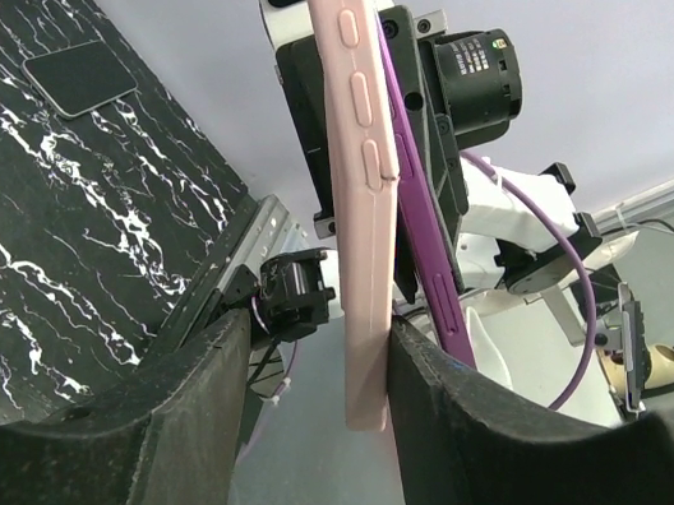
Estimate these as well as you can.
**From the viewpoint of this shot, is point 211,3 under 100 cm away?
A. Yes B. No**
A

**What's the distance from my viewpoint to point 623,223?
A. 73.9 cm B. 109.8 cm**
A

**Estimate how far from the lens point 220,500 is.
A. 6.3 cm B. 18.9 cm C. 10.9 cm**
C

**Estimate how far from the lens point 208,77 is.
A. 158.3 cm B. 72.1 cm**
B

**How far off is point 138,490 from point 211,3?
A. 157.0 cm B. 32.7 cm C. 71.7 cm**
C

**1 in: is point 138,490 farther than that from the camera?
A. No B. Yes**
B

